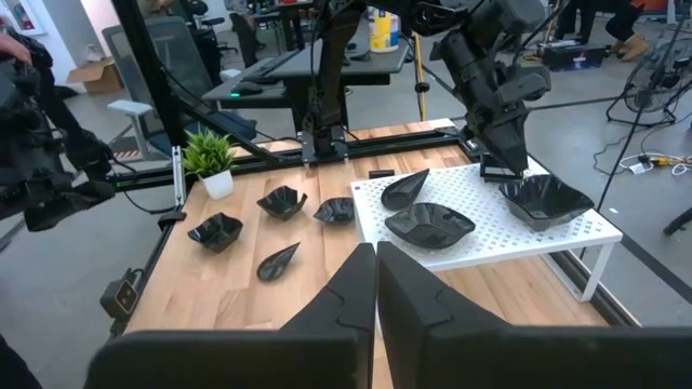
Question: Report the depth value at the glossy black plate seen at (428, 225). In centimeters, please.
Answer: 44.4 centimeters

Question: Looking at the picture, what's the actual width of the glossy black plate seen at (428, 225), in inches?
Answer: 3.5 inches

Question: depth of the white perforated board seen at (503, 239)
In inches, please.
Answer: 17.7 inches

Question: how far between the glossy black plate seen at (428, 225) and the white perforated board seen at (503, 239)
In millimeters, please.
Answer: 100 millimeters

